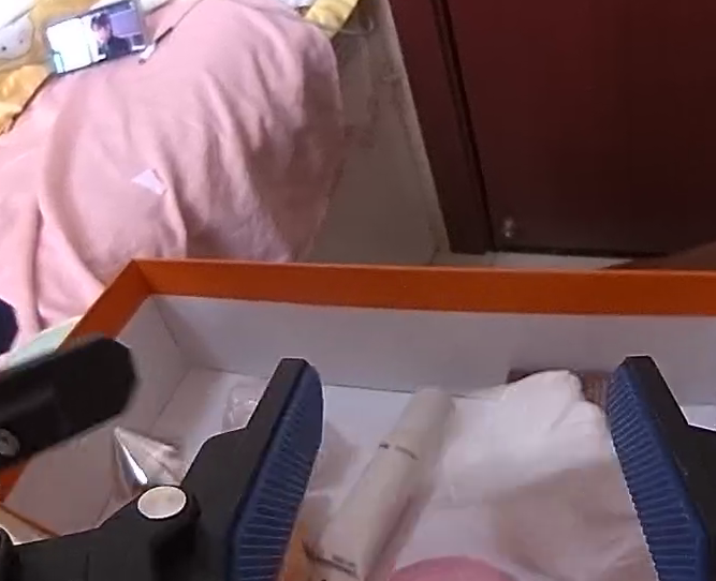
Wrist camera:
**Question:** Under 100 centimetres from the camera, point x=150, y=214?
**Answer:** Yes

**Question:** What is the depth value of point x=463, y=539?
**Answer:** It's about 20.8 centimetres away.

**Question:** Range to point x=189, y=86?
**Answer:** I'd say 59.7 centimetres.

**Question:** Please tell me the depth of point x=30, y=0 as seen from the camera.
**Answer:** Roughly 79.6 centimetres.

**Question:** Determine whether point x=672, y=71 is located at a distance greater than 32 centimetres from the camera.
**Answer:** Yes

